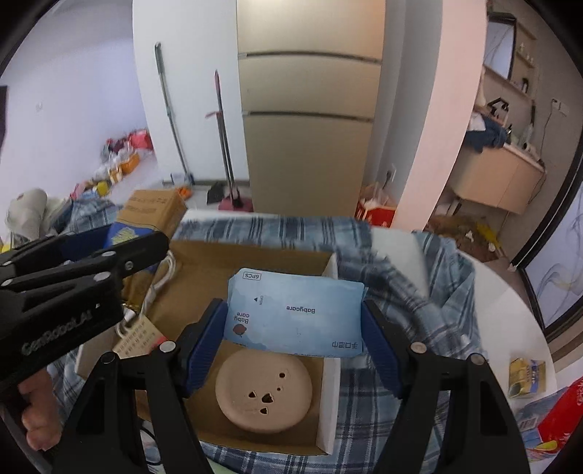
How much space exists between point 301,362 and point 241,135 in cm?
144.7

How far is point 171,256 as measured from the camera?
227 millimetres

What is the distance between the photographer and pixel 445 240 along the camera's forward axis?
26.7 centimetres

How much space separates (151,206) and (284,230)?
0.186 meters

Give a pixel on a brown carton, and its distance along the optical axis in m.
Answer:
(153, 210), 0.131 m

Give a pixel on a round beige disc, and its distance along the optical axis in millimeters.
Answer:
[264, 388], 154 millimeters

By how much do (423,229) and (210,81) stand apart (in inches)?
66.35

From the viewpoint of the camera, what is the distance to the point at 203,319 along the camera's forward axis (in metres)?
0.090

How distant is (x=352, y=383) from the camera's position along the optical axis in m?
0.166

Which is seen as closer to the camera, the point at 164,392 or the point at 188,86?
the point at 164,392

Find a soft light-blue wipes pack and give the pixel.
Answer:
(295, 310)

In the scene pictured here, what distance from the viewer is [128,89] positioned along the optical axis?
1801mm

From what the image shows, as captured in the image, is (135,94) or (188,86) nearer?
(188,86)

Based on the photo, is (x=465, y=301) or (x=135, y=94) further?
(x=135, y=94)

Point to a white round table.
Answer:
(510,314)

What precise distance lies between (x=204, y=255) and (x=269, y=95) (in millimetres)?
734

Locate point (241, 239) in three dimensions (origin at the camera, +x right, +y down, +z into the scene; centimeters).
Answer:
(-6.4, -0.6, 28.5)

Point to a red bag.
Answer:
(561,419)

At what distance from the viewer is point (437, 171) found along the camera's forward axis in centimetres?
90.2

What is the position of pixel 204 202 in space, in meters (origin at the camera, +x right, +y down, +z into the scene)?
(-0.620, -0.296, 1.518)

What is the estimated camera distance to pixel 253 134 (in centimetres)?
82.6

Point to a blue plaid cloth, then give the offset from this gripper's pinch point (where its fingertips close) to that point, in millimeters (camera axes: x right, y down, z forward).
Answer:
[419,303], offset (116, 18, 46)

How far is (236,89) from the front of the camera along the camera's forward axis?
1.086 m
